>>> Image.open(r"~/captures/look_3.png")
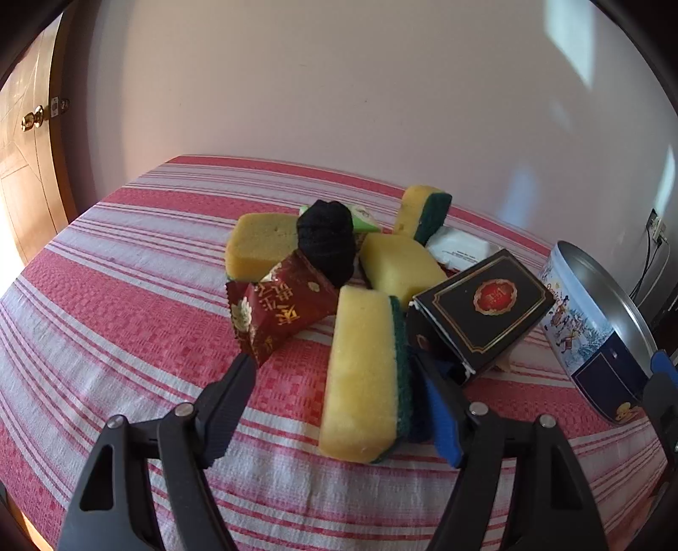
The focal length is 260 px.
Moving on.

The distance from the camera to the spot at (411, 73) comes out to 0.283 meters.
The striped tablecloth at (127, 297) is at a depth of 0.149 meters.
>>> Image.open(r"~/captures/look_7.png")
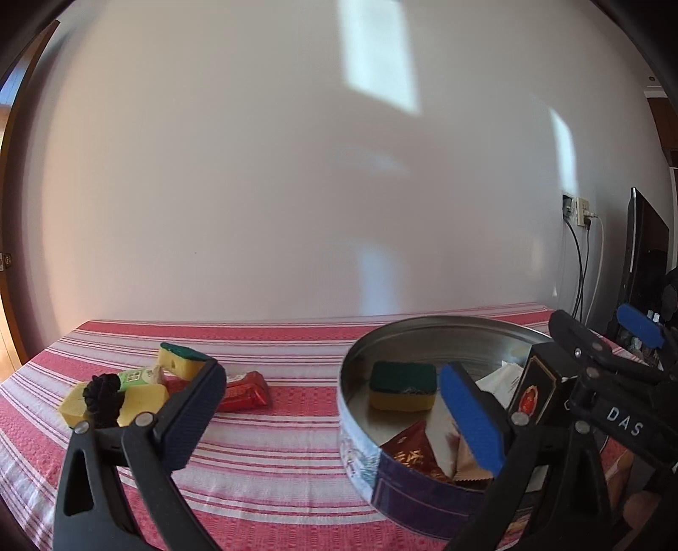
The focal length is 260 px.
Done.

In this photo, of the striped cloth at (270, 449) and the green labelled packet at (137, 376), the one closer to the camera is the striped cloth.
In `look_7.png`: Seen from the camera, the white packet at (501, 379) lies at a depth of 0.238 meters.
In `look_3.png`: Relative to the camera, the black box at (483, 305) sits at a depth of 0.128 meters.
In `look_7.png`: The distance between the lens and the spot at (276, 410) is 0.235 meters.
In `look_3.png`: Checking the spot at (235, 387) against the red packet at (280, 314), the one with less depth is the spot at (235, 387).
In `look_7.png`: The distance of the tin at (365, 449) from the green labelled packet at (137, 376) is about 0.253 meters.
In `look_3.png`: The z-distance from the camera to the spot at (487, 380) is 0.149 meters.
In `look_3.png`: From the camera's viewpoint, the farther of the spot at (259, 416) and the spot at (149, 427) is the spot at (259, 416).
